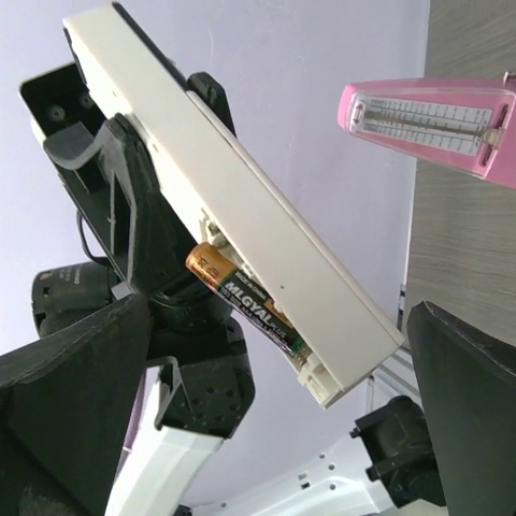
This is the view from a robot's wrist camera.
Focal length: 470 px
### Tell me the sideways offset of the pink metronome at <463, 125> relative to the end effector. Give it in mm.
159 millimetres to the right

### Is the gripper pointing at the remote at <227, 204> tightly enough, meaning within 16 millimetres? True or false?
False

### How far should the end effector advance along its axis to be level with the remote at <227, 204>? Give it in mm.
11 millimetres

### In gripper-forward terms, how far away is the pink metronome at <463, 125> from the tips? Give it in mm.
273 millimetres

